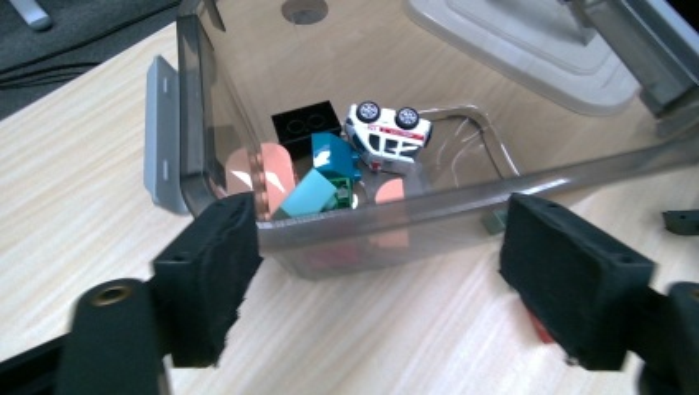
Can you tell how far the point at x=370, y=155 is from the camera? No need to be exact. Answer: The point at x=370, y=155 sits about 26 cm away.
In three-dimensional space, how far apart are the point at x=485, y=272 and the point at x=106, y=18? No need to be exact. Answer: ~159 cm
Order the point at x=553, y=137 and the point at x=345, y=185 by distance to the camera: which is closest? Answer: The point at x=345, y=185 is the nearer one.
How far away from the viewer does the point at x=106, y=18 sit? No need to be exact. Answer: Roughly 129 cm.
How far away from the viewer does the point at x=480, y=97 sit? No need to be exact. Answer: Around 33 cm.
Please tell me the depth of the point at x=485, y=272 as seen from the camera. No need to be exact. Answer: Estimated at 25 cm.
